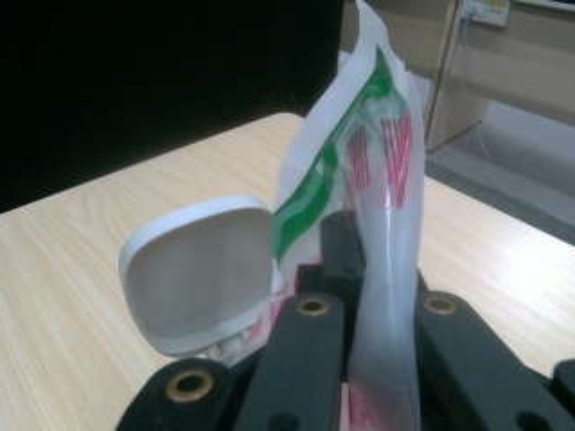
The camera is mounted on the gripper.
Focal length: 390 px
foreground pick, the surface at <54, 70> vs the surface at <430, 20>: surface at <54, 70>
the surface at <236, 178> observed depth (centimetres): 50
camera range to the surface at <457, 74> (centimetres): 149
distant one of the surface at <469, 126>, the surface at <408, 306>: surface at <469, 126>
the surface at <511, 345> distance from viewpoint (centimetres): 31
the surface at <457, 74> → the surface at <511, 345> length (centimetres): 144
estimated 3D distance, the surface at <236, 178> to the surface at <54, 70> (centimetres): 35
